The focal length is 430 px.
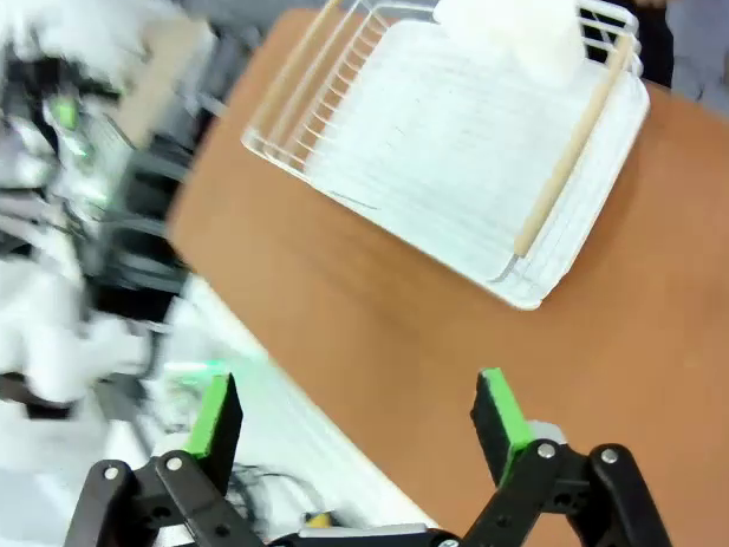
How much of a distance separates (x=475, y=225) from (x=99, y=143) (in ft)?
6.226

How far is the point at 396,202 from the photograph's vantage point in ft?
1.891

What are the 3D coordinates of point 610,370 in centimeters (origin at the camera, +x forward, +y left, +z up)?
(38.3, -25.4, -9.9)

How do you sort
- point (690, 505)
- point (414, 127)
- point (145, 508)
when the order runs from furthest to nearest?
point (414, 127) → point (690, 505) → point (145, 508)

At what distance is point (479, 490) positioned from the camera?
0.441 metres

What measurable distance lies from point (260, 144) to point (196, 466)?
0.775m

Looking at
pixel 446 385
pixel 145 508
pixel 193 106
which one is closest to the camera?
pixel 145 508

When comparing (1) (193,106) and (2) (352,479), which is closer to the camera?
(2) (352,479)

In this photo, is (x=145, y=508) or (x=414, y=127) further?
(x=414, y=127)

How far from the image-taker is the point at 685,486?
0.304m

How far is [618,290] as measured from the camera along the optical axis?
0.393 meters

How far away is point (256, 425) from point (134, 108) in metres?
1.399

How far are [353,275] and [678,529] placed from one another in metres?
0.528

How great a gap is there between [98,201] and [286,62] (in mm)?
1164

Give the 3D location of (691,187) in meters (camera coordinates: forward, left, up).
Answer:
(0.356, -0.350, 0.094)

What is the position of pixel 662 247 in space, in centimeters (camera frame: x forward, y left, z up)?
(37.0, -31.0, 2.8)

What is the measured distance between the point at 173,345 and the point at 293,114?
0.524 metres

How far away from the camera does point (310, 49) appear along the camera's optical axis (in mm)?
773

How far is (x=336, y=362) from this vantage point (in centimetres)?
59.8

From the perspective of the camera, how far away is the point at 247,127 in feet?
2.754

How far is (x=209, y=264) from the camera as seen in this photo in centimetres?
83.3

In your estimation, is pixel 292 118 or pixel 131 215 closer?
pixel 292 118

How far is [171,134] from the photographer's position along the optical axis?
148.4cm
